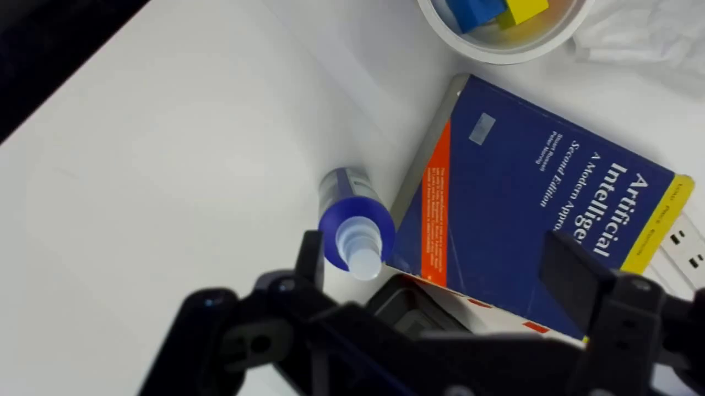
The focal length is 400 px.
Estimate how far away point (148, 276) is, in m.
0.407
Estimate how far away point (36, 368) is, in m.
0.420
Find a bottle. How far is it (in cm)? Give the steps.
Pixel: (356, 224)
Edge pixels: (319, 224), (393, 224)
Size in the image = 393 - 319 = 74 px
Actual size ≈ 4.9 cm
Distance = focal length * actual size / size in the image = 400 * 4.9 / 74 = 26.5 cm
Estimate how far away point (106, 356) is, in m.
0.423
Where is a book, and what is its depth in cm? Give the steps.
Pixel: (518, 176)
Edge pixels: (491, 304), (576, 125)
Size in the image = sqrt((576 - 491)^2 + (304 - 125)^2) = 198 px
Actual size ≈ 18.3 cm
Distance = focal length * actual size / size in the image = 400 * 18.3 / 198 = 37.0 cm
